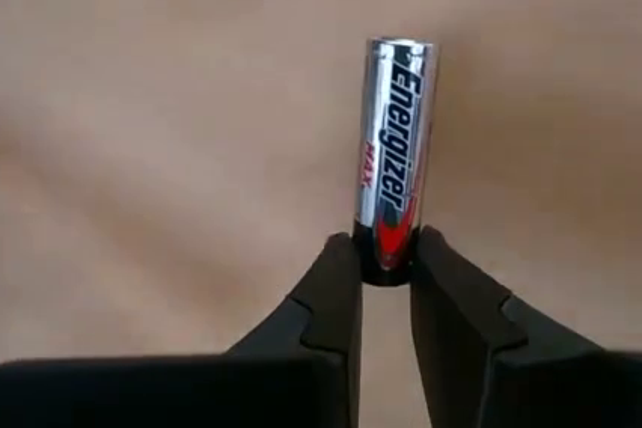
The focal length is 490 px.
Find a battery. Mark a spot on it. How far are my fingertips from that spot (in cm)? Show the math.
Where the fingertips would meet: pixel (394, 254), depth ≈ 10.9 cm
Battery: pixel (401, 58), depth ≈ 8.4 cm
Ahead = object depth − fingertip depth = 8.4 − 10.9 = -2.5 cm
Right of the fingertips ≈ -0.1 cm
Down from the fingertips ≈ -3.8 cm
Straight-line distance = √(ahead² + right² + down²) = √((-2.5)² + (-0.1)² + (-3.8)²) = 4.5 cm
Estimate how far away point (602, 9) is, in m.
0.091
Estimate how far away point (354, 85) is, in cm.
11.9
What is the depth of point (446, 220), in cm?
11.7
